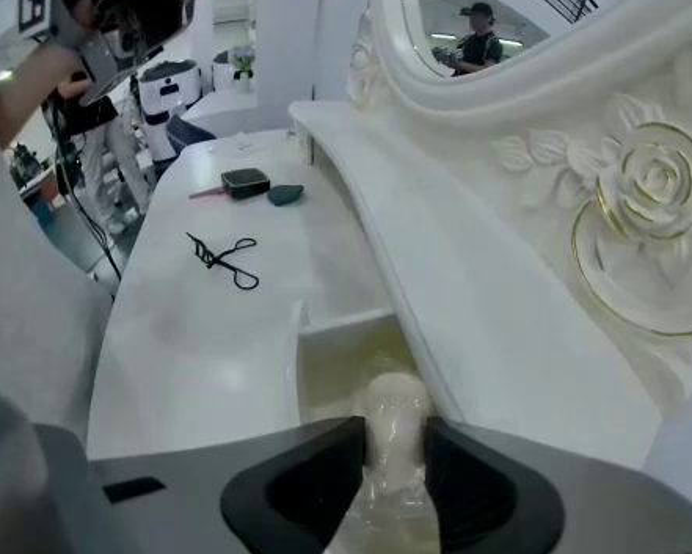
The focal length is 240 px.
**Question:** For this image, determine the depth of the drawer seen at (342, 325).
**Answer:** 0.129 metres.

**Question:** Distance of the spot at (570, 123) relative to the drawer seen at (342, 325)?
**Answer:** 0.205 metres.

**Question:** Tell me if the spot at (237, 192) is farther away than the spot at (264, 105).
**Answer:** No.

**Question:** am i right that the spot at (539, 281) is further from camera than the spot at (604, 358)
**Answer:** Yes.

**Question:** How much farther away does the spot at (400, 231) sit than the spot at (422, 269)?
**Answer:** 0.026 metres.

